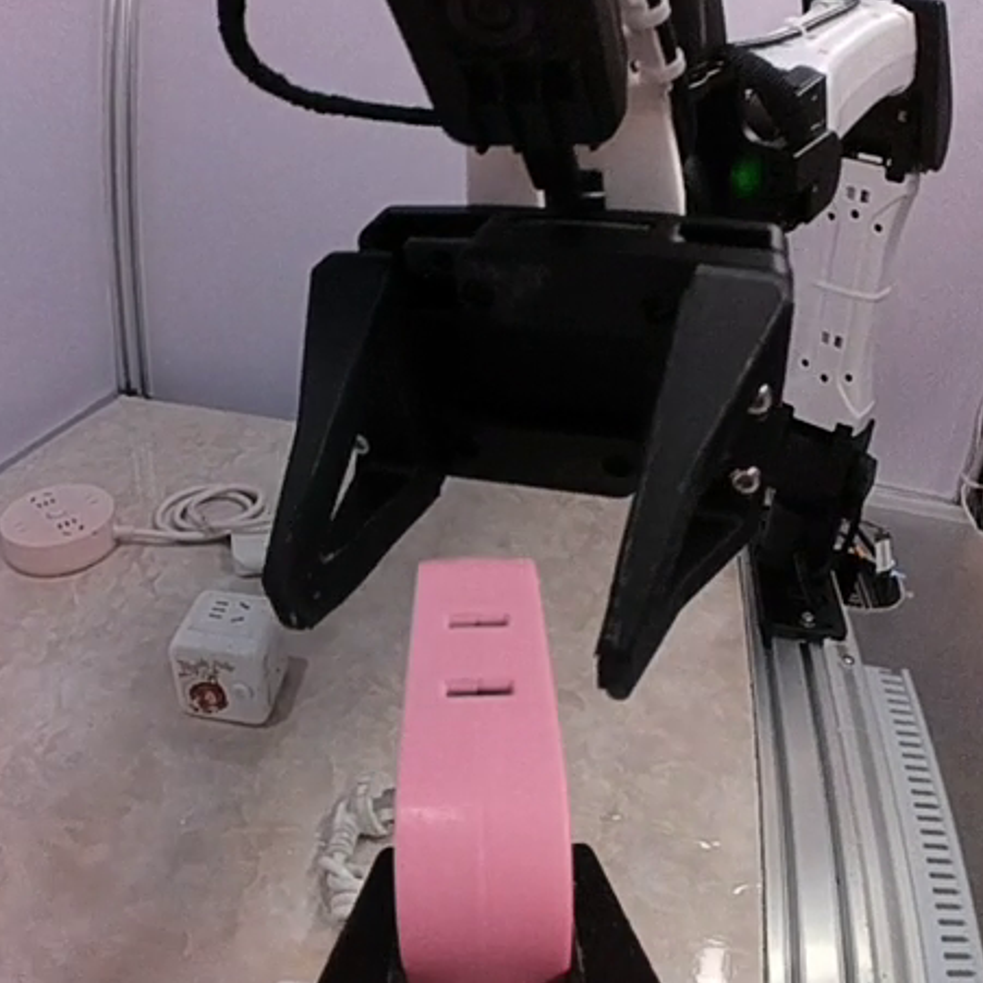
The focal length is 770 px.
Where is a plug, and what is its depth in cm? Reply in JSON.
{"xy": [476, 801], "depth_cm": 6.6}
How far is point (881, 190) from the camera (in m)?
0.436
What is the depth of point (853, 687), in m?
0.486
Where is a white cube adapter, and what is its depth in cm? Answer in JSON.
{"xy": [227, 654], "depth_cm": 40.6}
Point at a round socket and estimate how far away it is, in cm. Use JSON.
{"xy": [59, 530], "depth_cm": 54.7}
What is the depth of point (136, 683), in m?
0.450
